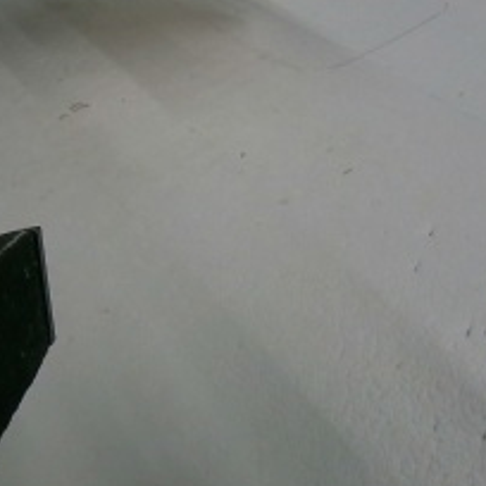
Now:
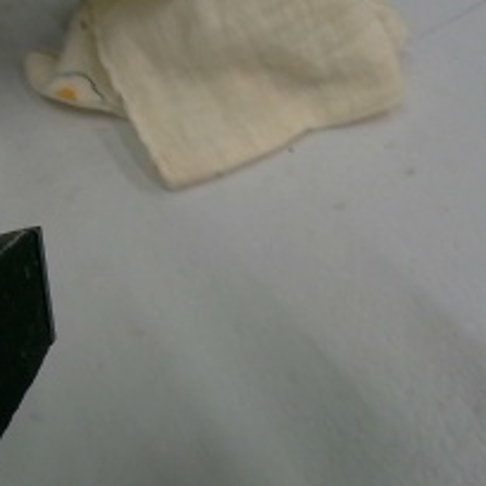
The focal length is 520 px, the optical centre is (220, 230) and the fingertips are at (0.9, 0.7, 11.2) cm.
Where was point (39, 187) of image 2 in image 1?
[14, 189]
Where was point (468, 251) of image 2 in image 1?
[397, 237]
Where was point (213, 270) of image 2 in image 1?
[172, 257]
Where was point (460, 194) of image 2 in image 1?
[392, 189]
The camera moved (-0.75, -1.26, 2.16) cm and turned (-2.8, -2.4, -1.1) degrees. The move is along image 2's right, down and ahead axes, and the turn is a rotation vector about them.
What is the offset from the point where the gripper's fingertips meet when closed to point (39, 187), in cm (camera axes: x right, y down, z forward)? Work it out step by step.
Match in image 1: (14, 189)
Lens distortion: small
Without the rotation = (14, 189) rotated by (2.8, 2.4, 1.1) degrees = (39, 160)
Shift in y = 160 − 187 = -27 px
Pixels from centre = 160 − 230 = -70 px
Depth = (focal length × move down − pixels from centre × move ahead) / shift = (520 × (-1.26) − (-70) × 2.16) / (-27) = (-655.2 − (-151.2)) / (-27) = -504 / (-27) = 18.7 cm
Right of the camera = (x − centre x) × depth / focal length = (39 − 220) × 18.7 / 520 = -6.5 cm
Down from the camera = (y − centre y) × depth / focal length = (187 − 230) × 18.7 / 520 = -1.5 cm
Offset = (right, down, depth) − fingertips = (-6.5, -1.5, 18.7) − (0.9, 0.7, 11.2) = (-7.4, -2.2, 7.5) cm
If I closed now, would that point be between the fingertips? no
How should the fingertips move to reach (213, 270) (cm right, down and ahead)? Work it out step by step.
Match in image 1: (172, 257)
Lens distortion: small
Without the rotation = (172, 257) rotated by (2.8, 2.4, 1.1) degrees = (194, 231)
Shift in y = 231 − 270 = -39 px
Pixels from centre = 231 − 230 = 1 px
Depth = (focal length × move down − pixels from centre × move ahead) / shift = (520 × (-1.26) − 1 × 2.16) / (-39) = (-655.2 − 2.16) / (-39) = -657.36 / (-39) = 16.9 cm
Right of the camera = (x − centre x) × depth / focal length = (213 − 220) × 16.9 / 520 = -0.2 cm
Down from the camera = (y − centre y) × depth / focal length = (270 − 230) × 16.9 / 520 = 1.3 cm
Offset = (right, down, depth) − fingertips = (-0.2, 1.3, 16.9) − (0.9, 0.7, 11.2) = (-1.1, 0.6, 5.7) cm
If I closed now, would that point be between the fingertips? no
